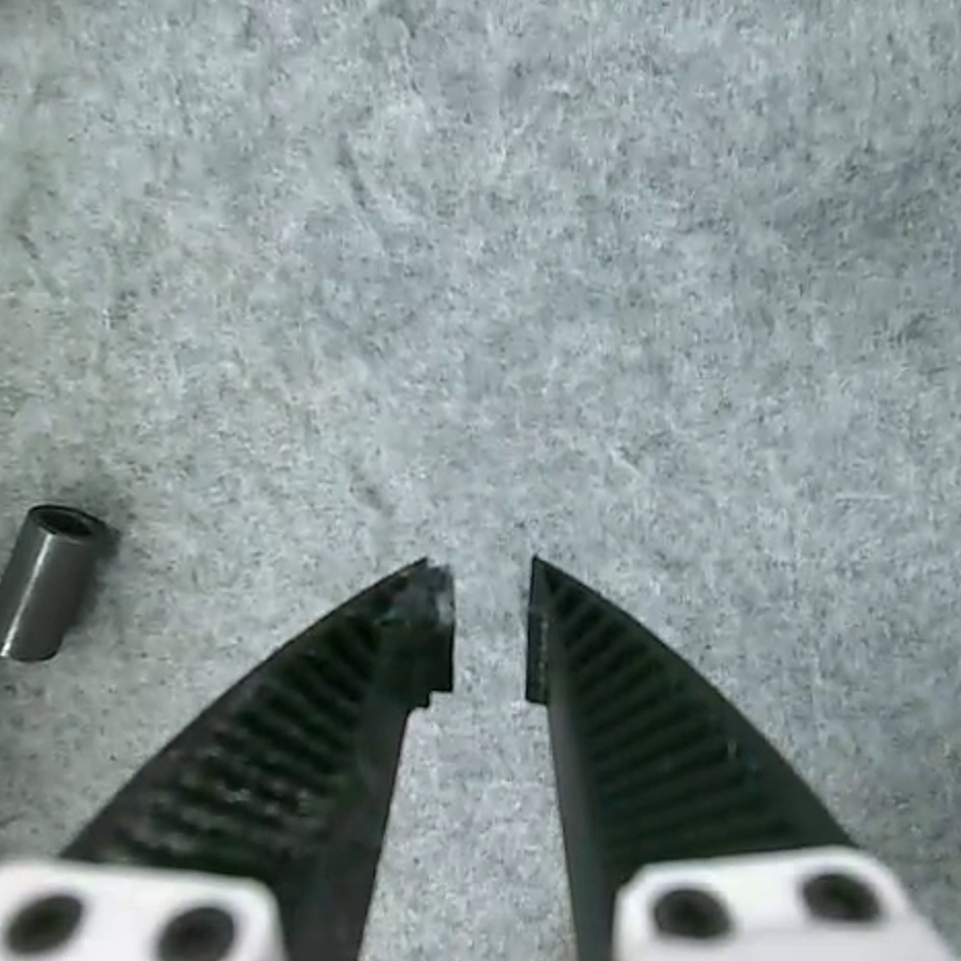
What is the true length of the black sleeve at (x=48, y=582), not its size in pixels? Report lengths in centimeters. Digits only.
3.8
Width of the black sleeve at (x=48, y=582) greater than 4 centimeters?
no
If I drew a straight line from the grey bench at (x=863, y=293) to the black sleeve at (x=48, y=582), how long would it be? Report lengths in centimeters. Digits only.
19.6
